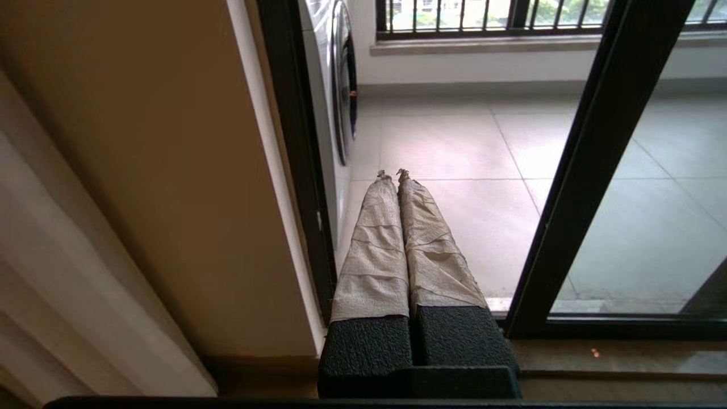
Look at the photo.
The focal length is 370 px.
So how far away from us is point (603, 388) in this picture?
32.9 inches.
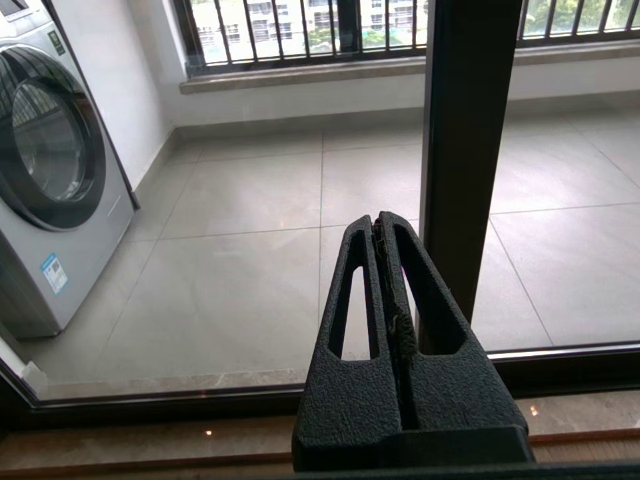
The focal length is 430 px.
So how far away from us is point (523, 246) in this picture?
50.4 inches.
